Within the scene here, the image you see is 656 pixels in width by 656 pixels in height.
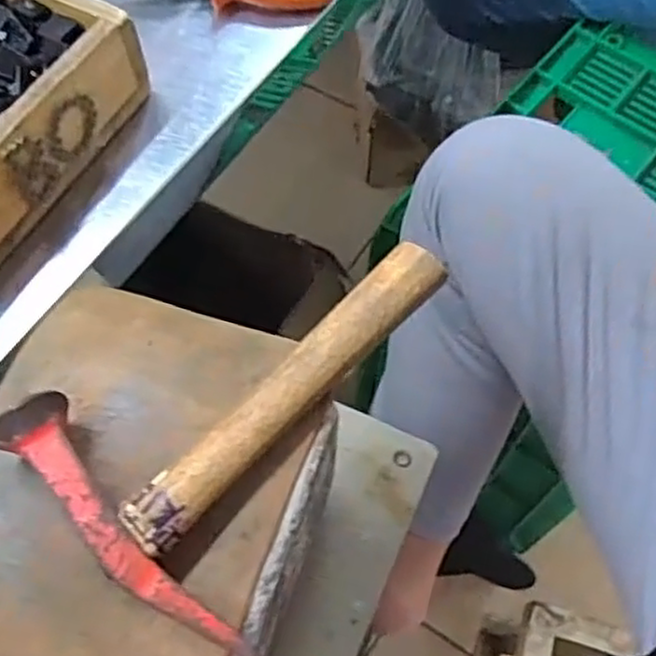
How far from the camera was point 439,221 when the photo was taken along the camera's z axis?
0.528 m

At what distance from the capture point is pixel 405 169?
4.742ft

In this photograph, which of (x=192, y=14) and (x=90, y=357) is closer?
(x=90, y=357)

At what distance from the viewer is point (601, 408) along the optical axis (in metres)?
0.476

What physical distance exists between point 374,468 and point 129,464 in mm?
198

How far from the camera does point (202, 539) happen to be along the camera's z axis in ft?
1.028

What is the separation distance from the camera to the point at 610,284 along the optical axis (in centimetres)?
46.4

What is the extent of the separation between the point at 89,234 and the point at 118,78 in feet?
0.311

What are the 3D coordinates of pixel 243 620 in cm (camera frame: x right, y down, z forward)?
(-3.5, 12.1, 29.7)

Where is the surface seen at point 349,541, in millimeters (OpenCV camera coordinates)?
(13, 134, 459)

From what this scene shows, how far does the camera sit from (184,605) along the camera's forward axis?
0.279 meters

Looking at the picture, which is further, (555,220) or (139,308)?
(555,220)

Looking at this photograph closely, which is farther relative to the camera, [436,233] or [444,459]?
[444,459]

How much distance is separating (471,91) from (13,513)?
105.8 centimetres

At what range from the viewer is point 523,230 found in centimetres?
48.5

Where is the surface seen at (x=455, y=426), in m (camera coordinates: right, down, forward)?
(0.105, 0.082, 0.613)

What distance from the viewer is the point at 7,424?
30.2 centimetres

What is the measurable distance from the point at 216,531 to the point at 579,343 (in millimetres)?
276

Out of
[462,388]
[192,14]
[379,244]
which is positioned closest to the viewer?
[192,14]

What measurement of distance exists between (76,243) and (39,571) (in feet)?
0.698

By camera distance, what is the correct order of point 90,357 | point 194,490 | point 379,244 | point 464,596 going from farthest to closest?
point 464,596
point 379,244
point 90,357
point 194,490

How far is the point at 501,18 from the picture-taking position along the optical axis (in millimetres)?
820

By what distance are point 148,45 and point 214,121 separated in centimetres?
8.5
